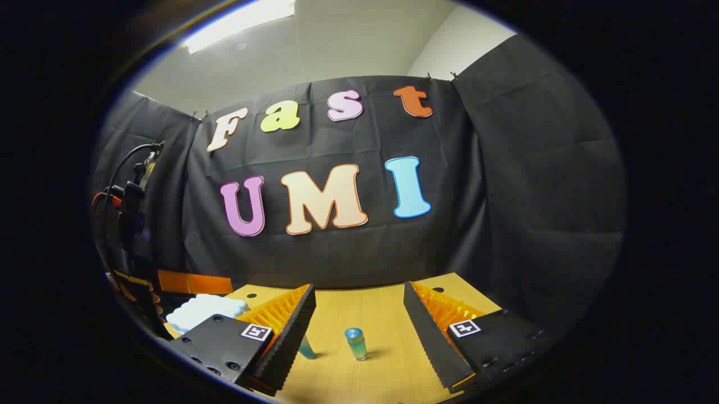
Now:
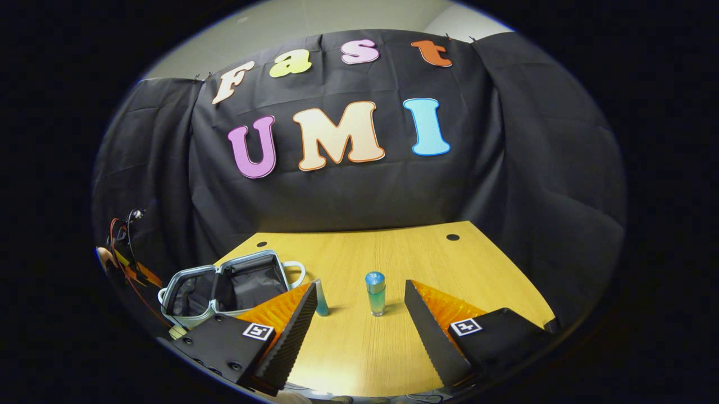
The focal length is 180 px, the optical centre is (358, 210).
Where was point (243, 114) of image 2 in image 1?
[235, 169]
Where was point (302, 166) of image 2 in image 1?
[289, 230]
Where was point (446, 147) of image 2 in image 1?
[426, 206]
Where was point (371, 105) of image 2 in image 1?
[354, 168]
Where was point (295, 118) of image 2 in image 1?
[283, 180]
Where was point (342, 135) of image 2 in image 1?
[327, 200]
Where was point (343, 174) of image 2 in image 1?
[328, 238]
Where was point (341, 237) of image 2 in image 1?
[328, 296]
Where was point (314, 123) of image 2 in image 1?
[300, 187]
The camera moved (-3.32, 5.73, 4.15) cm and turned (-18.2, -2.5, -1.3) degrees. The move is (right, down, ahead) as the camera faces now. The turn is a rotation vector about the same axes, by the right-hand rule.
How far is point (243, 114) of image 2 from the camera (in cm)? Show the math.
In image 1: (235, 169)
Lens distortion: too large to triangulate
Depth ≈ 67.5 cm
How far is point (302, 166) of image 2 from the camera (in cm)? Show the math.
In image 1: (289, 230)
Lens distortion: too large to triangulate
Depth ≈ 74.3 cm
